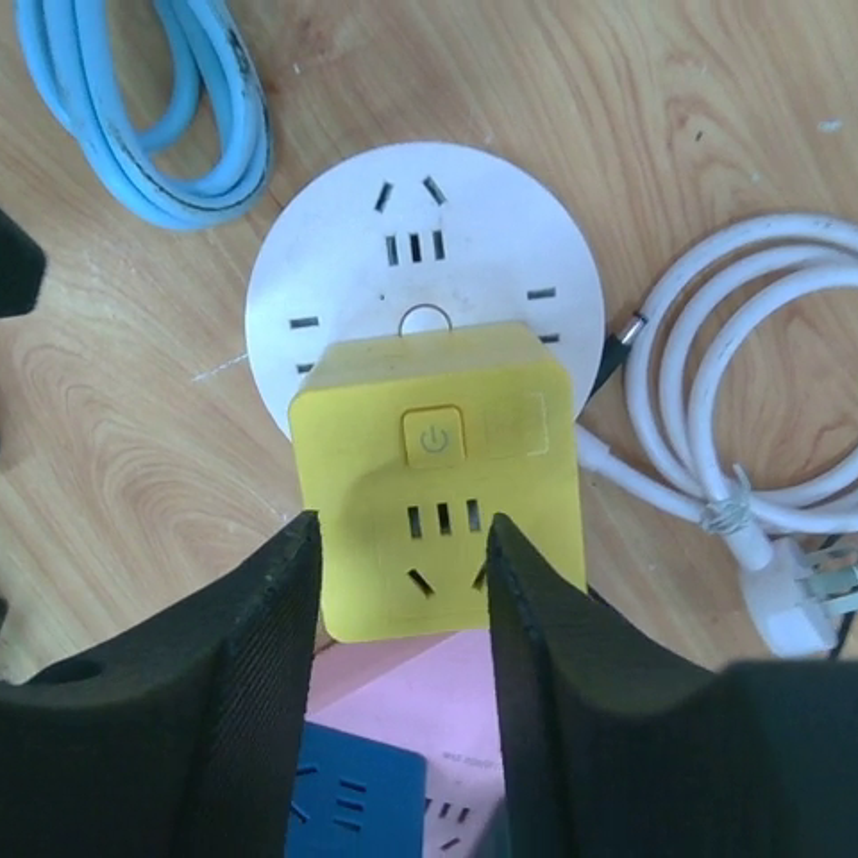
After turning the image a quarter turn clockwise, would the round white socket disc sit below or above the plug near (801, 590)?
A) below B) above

B) above

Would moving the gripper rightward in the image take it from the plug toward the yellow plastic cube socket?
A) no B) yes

A) no

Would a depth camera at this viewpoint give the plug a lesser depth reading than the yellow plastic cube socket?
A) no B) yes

A) no

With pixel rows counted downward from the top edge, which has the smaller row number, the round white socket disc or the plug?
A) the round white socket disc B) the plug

A) the round white socket disc

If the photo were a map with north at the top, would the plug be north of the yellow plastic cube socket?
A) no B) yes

A) no

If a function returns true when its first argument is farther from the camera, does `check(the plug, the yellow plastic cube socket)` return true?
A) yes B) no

A) yes

